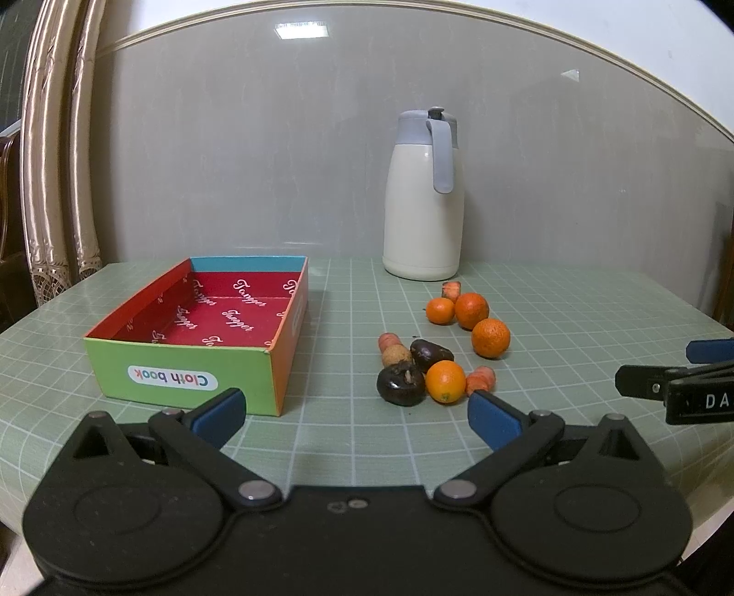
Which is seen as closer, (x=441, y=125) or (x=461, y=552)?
(x=461, y=552)

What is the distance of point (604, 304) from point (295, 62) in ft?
2.30

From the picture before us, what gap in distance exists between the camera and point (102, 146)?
556mm

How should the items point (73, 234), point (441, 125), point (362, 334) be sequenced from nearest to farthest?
1. point (362, 334)
2. point (441, 125)
3. point (73, 234)

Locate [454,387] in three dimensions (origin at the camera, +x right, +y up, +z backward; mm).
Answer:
(71, -57, -246)

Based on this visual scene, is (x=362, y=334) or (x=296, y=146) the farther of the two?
(x=296, y=146)

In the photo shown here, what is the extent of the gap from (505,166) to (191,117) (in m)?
0.64

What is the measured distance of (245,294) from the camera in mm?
440

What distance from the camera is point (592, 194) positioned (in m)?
0.61

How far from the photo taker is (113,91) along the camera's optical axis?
50.7 cm

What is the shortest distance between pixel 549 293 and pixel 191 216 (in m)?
0.69

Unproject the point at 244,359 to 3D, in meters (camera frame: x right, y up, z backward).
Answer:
(-0.075, -0.031, -0.213)

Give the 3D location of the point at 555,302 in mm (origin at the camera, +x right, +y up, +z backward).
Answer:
(297, 13, -459)

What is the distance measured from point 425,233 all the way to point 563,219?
383 mm

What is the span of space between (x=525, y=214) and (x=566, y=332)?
35.6 centimetres

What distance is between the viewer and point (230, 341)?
0.33 metres

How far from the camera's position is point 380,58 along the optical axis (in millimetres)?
518

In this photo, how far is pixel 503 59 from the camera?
1.660ft

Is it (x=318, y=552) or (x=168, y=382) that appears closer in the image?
(x=318, y=552)

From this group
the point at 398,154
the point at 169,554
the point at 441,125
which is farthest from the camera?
the point at 398,154

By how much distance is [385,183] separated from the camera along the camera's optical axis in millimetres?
614

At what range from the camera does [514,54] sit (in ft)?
1.64

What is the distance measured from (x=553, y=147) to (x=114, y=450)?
787mm
